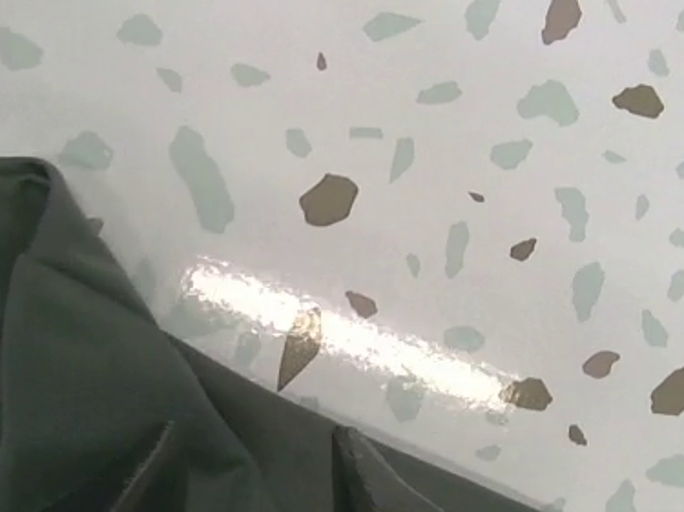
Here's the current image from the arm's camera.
Query: What is the depth value of the surface at (507,46), in mm? A rough figure will do. Answer in a sentence.
Result: It's 240 mm away.
Query: If I'm looking through this camera, how far away is the surface at (219,276), in mm? A rough figure will do. Tell me briefly.
Result: Looks like 208 mm.
Query: At what distance from the camera does the surface at (363,241) appear, in mm? A rough figure will do. Answer in a sentence.
Result: The camera is 222 mm from the surface at (363,241).
Query: Range to the surface at (57,113), in mm? A rough figure will do. Tell me briefly.
Result: Maybe 198 mm.
Query: So how far is the surface at (507,46) from the surface at (57,113), in mm? A rough figure will do. Tell me briefly.
Result: roughly 142 mm
Query: Estimate the distance from the camera to the surface at (367,456). (in mm) A rough figure will do. Tell me briefly.
Result: Around 120 mm.
Query: Looking at this photo, what's the depth of the surface at (502,383), in mm? A rough figure will do. Tell me briefly.
Result: Close to 232 mm.
